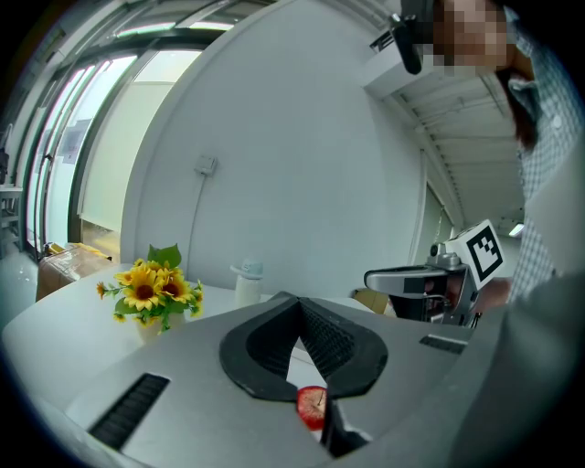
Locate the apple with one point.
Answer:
(311, 405)

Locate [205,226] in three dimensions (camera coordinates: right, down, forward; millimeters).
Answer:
(-403, -27, 557)

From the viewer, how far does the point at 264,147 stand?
1.979 ft

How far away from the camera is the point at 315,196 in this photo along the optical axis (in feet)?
2.393

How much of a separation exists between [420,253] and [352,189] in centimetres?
186.6

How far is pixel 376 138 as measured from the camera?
0.860m

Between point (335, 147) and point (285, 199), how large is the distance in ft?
1.498

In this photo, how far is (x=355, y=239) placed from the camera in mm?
874

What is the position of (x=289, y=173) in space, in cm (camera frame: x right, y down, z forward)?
(-2.7, -29.9, 66.4)

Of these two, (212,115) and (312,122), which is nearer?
(212,115)

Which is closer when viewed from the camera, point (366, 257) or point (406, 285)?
point (406, 285)

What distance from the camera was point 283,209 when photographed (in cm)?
67.8

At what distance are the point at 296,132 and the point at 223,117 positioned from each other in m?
0.381

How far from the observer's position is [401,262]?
1.191 meters

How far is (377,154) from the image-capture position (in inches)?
34.67

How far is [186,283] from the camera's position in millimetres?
252

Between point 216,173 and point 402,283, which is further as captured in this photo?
point 216,173

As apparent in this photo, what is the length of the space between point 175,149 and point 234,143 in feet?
0.918
